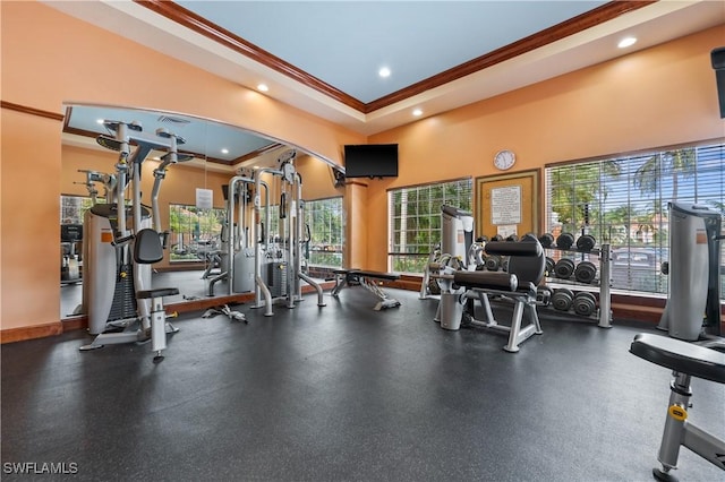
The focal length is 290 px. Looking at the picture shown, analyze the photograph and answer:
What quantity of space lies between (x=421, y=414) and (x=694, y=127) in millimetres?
4403

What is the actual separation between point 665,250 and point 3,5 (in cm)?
747

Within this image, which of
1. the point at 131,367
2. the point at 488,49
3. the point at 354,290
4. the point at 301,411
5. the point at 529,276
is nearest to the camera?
the point at 301,411

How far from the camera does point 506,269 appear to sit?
374 cm

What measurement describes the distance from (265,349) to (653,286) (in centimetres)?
460

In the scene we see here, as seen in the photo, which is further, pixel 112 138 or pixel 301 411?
pixel 112 138

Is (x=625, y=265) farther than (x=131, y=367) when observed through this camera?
Yes

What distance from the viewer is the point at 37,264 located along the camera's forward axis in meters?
2.84

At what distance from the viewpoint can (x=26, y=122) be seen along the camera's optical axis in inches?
111

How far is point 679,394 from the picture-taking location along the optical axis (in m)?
1.15

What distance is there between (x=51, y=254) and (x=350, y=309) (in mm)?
3300

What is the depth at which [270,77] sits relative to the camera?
4.28 meters

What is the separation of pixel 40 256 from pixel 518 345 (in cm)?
465

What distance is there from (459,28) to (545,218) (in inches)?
113

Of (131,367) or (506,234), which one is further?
(506,234)

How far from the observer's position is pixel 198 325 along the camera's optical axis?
335 cm

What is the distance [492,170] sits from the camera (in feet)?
15.9

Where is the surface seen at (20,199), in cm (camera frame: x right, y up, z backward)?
(-323, 39, -277)

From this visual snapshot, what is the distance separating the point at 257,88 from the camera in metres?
4.54

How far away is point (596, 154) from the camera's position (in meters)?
3.92

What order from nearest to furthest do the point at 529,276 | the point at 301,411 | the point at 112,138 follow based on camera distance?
the point at 301,411 → the point at 112,138 → the point at 529,276

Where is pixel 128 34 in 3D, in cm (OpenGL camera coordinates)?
(-269, 238, -337)

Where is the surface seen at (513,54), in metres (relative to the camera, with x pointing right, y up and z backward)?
(2.08, 2.57, -4.04)
